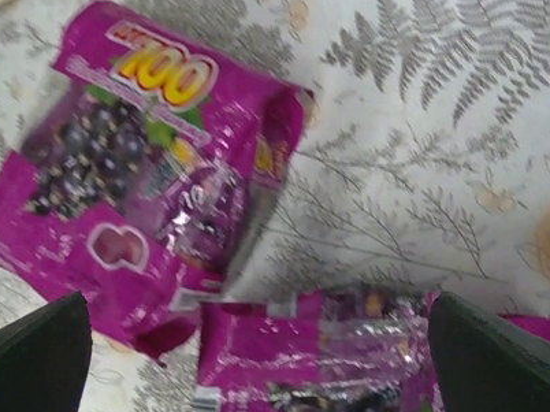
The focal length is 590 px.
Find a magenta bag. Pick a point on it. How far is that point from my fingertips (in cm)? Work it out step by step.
Where the fingertips would meet: pixel (258, 307), depth ≈ 14.9 cm
Magenta bag: pixel (129, 199), depth ≈ 29.5 cm
Ahead = object depth - fingertip depth = 29.5 - 14.9 = 14.6 cm
Right of the fingertips ≈ -6.5 cm
Down from the fingertips ≈ -3.6 cm
Distance = √(ahead² + right² + down²) = √(14.6² + (-6.5)² + (-3.6)²) = 16.4 cm
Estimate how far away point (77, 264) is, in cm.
30.3
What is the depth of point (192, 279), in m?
0.285
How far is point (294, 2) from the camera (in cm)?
34.0
